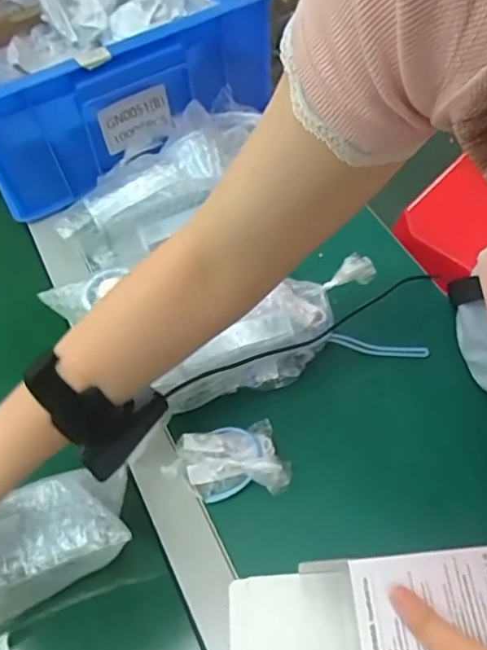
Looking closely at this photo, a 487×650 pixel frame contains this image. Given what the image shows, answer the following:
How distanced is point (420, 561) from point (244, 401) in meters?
0.199

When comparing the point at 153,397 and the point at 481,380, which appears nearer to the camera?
the point at 153,397

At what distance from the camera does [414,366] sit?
20.88 inches

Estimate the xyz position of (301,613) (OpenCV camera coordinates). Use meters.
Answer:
(0.043, 0.212, 0.431)

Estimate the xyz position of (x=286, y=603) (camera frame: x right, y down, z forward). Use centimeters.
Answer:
(3.2, 20.7, 43.6)

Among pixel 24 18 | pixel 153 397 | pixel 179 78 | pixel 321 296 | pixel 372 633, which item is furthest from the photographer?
pixel 24 18

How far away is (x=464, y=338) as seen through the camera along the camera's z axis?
500mm

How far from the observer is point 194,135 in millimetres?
587

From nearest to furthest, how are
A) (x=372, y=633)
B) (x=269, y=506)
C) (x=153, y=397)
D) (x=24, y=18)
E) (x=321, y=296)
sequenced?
(x=372, y=633) → (x=153, y=397) → (x=269, y=506) → (x=321, y=296) → (x=24, y=18)

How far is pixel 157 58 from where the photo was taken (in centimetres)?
56.6

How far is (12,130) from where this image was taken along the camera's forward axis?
554mm

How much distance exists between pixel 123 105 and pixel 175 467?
0.372m

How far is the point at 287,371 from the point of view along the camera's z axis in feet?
1.727

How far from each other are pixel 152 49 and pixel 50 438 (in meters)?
0.385

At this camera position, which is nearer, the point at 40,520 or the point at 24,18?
the point at 40,520

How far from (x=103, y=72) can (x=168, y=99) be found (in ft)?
0.314

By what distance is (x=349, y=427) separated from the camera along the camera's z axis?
50.9 centimetres

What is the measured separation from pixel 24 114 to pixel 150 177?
0.417 feet

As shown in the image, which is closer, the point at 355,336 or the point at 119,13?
the point at 355,336

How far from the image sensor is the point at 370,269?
51.7cm

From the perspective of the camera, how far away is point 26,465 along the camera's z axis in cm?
36.8

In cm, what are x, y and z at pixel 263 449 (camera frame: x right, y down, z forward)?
(1.7, 10.5, 49.2)

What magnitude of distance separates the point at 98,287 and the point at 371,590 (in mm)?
329
